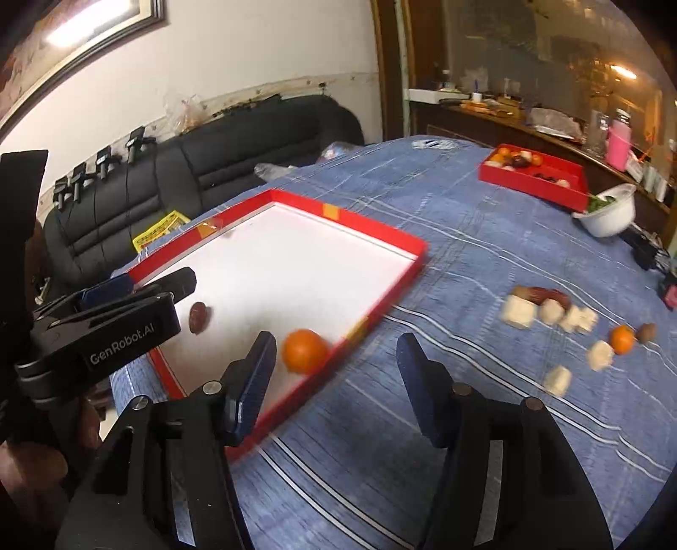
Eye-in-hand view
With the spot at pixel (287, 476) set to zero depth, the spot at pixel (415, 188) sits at 0.271 m.
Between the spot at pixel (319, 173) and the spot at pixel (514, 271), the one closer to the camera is the spot at pixel (514, 271).
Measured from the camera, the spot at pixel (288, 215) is 0.367 m away.
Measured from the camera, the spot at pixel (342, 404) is 0.171 m away.
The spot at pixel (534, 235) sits 0.289 m from the camera.
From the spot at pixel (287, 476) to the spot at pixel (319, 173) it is 0.483 m.
